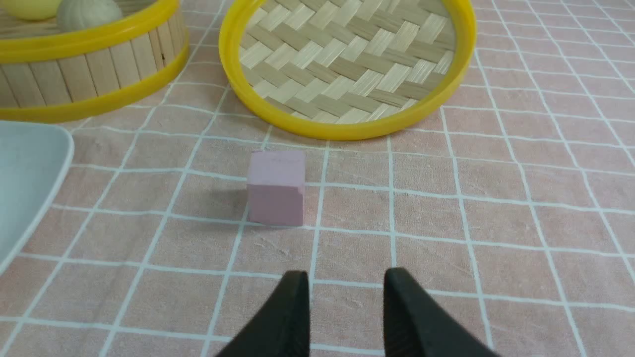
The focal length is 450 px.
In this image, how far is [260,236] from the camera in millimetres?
286

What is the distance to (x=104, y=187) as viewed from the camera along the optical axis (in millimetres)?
316

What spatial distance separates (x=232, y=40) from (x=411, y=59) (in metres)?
0.162

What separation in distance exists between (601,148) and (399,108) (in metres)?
0.167

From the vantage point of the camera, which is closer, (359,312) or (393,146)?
(359,312)

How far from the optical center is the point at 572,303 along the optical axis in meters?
0.258

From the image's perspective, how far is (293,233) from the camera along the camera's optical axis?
0.948ft

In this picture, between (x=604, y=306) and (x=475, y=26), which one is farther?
(x=475, y=26)

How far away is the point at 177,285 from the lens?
25.8 centimetres

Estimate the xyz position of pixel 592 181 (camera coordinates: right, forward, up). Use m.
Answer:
(0.198, 0.337, 0.004)

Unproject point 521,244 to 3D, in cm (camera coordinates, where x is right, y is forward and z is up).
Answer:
(12.4, 28.9, -3.7)

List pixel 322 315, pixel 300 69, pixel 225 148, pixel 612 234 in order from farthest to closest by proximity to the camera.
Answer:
pixel 300 69
pixel 225 148
pixel 612 234
pixel 322 315

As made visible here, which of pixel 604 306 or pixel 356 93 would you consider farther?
pixel 356 93

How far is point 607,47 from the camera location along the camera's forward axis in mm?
511

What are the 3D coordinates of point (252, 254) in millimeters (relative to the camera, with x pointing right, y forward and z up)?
(-45, 276, -41)

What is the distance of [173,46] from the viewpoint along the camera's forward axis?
0.409 meters

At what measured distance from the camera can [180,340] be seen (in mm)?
233

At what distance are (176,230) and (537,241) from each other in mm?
232

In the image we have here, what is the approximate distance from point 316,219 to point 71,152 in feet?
0.557

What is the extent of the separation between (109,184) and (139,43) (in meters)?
0.126

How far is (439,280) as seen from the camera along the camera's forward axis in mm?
266

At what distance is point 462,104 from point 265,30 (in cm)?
19.6

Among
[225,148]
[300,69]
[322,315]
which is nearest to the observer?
[322,315]
